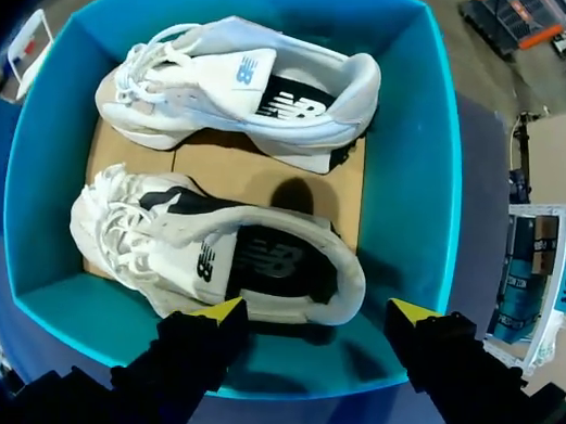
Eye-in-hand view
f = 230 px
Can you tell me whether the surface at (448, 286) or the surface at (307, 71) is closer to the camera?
The surface at (448, 286).

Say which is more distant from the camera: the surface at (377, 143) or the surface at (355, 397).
The surface at (355, 397).

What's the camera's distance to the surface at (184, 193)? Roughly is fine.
170 mm.

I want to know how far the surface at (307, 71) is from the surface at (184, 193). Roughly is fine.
147 mm.

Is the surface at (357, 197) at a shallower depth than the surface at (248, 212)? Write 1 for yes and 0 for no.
0

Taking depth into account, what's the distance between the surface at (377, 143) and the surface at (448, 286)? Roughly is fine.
156 mm.

